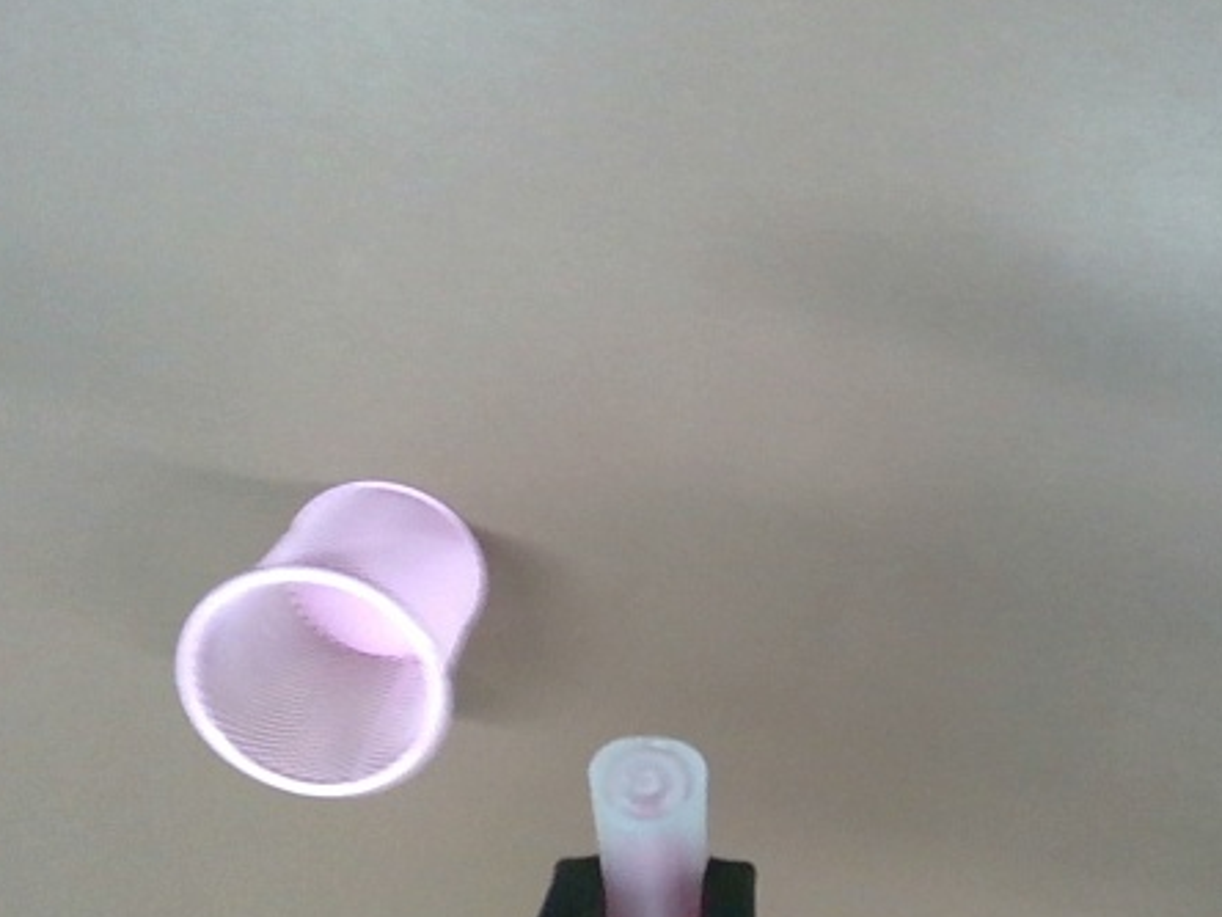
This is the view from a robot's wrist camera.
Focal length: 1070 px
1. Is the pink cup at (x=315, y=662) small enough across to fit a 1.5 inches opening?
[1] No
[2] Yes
1
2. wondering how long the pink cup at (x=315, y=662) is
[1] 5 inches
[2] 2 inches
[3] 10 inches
1
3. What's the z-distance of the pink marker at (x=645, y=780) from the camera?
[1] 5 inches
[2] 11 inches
1
